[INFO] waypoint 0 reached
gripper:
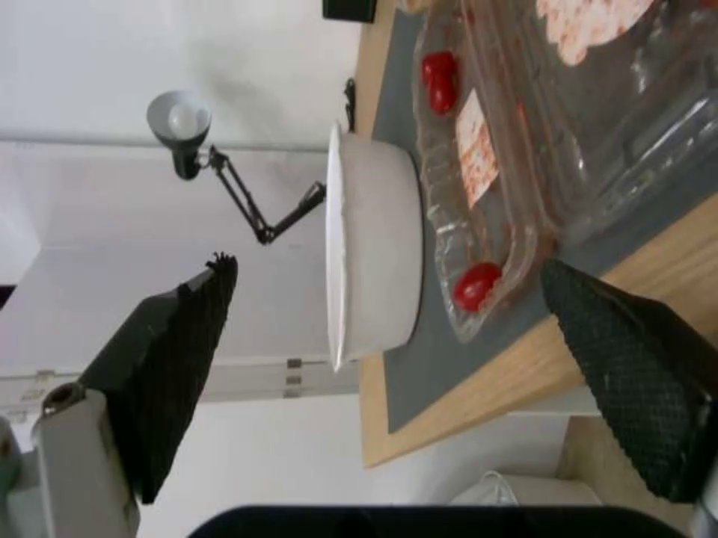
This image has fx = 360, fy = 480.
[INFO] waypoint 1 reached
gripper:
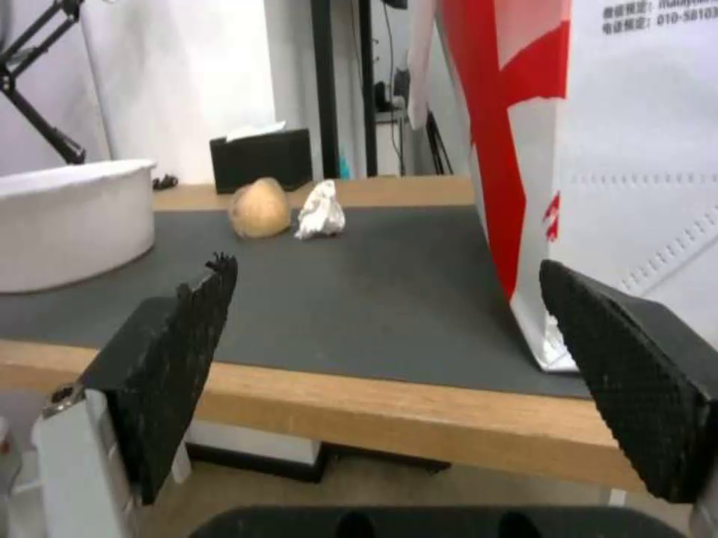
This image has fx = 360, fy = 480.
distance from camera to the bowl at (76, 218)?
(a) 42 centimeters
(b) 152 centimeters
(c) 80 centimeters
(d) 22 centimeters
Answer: (a)
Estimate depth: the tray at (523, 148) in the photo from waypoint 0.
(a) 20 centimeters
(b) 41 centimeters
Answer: (a)
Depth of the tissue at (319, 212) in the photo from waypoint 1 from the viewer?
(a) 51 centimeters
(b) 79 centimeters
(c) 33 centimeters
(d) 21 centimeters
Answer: (a)
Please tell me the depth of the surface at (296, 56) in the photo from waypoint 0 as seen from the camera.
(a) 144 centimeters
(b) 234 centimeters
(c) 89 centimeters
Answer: (c)
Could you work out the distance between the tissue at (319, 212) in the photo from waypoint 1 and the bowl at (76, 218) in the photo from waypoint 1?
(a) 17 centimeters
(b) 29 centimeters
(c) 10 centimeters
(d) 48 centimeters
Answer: (b)
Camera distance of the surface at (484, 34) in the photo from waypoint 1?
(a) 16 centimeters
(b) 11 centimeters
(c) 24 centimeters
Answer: (c)
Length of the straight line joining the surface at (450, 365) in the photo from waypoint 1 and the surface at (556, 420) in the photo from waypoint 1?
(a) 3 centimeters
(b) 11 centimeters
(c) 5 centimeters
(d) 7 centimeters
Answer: (d)
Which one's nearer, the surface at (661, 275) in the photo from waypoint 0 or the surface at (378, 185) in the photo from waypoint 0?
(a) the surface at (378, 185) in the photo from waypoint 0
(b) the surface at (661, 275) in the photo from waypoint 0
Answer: (b)
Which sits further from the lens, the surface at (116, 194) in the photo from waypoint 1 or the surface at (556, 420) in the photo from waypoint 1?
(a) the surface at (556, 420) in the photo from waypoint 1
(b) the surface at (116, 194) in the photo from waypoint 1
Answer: (b)
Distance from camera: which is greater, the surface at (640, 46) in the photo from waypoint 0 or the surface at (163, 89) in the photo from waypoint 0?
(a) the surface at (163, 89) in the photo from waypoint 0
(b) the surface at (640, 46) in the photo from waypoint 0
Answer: (a)
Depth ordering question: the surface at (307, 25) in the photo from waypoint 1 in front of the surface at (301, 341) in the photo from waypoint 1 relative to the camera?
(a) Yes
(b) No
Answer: (b)
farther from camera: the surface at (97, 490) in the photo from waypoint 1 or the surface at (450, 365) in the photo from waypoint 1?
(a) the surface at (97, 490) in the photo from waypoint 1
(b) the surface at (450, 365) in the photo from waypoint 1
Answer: (b)
